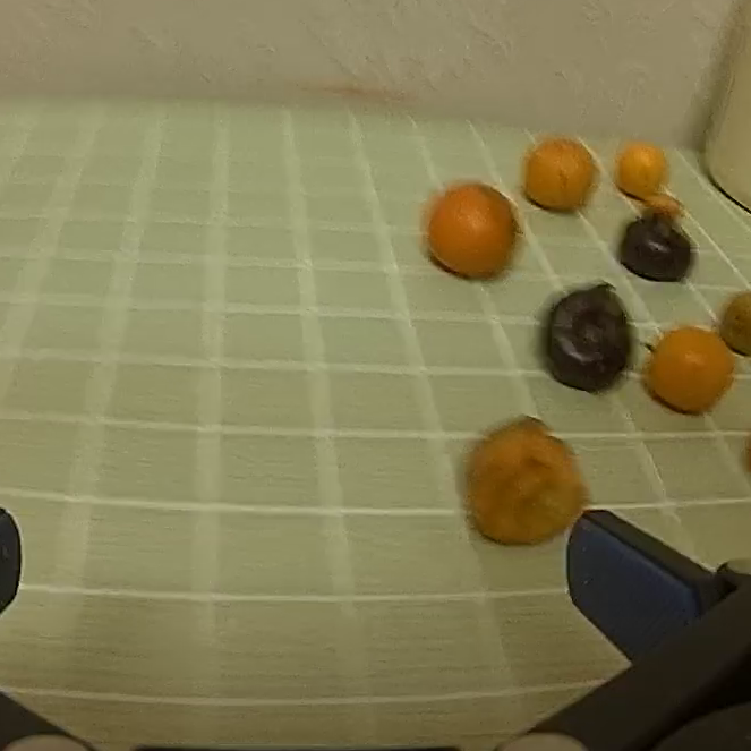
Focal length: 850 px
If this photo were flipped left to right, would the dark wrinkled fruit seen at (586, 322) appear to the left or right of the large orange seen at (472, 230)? left
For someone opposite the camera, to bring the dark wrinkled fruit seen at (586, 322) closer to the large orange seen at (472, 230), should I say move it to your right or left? right
